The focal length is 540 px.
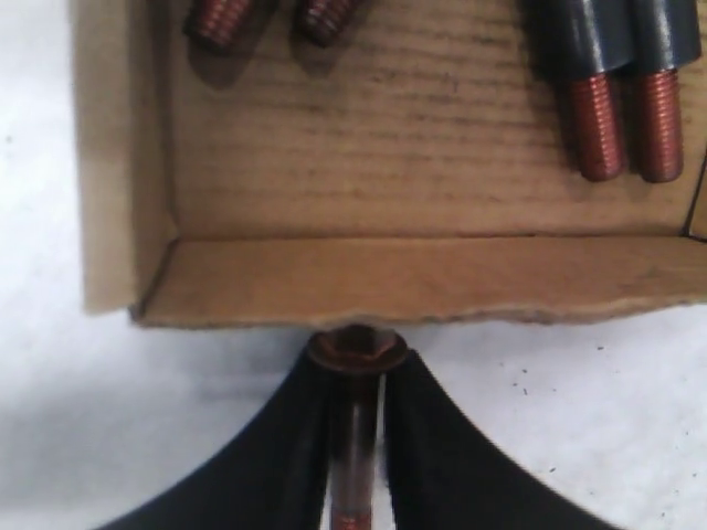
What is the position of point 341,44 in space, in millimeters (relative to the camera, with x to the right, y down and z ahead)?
(-2, -38, 105)

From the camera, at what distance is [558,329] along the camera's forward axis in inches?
5.63

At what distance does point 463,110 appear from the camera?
117 millimetres

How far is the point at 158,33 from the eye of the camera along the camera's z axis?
9.3cm

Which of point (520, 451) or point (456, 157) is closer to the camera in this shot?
point (456, 157)

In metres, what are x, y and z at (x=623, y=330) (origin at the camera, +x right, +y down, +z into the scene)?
(0.074, 0.025, 0.151)

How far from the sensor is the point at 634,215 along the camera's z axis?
5.53 inches

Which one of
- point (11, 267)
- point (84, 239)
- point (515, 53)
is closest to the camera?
point (84, 239)

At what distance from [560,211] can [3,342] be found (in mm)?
120

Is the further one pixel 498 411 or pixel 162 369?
pixel 498 411

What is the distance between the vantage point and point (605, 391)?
154mm

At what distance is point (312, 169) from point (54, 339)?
5.8cm

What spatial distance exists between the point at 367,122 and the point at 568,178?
5.3cm

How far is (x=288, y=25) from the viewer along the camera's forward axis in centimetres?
10.1

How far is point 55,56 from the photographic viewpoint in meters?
0.091

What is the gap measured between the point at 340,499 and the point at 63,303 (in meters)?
0.070

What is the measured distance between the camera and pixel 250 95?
10.1 cm
